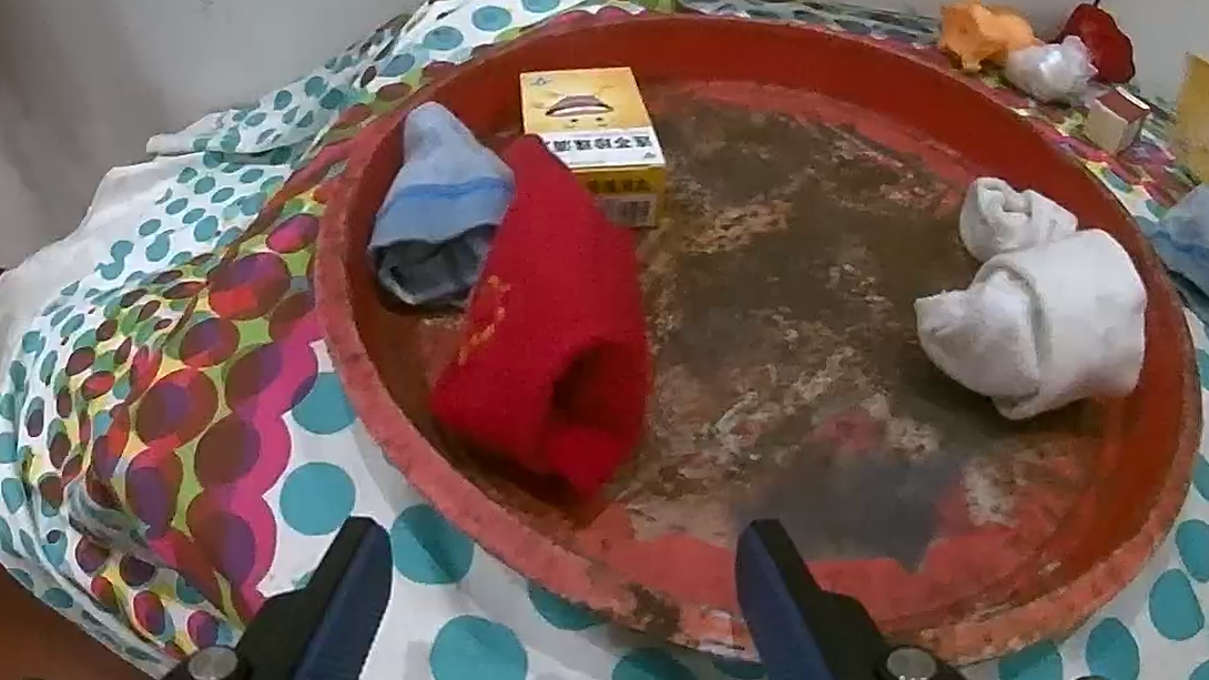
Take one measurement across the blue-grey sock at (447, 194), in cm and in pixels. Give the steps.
Actual size ≈ 6.5 cm
Edge pixels: (414, 308), (467, 129)
Size in pixels = √((467 − 414)² + (308 − 129)²) = 187 px
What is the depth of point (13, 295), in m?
0.429
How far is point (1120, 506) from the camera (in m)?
0.153
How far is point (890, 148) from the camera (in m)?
0.304
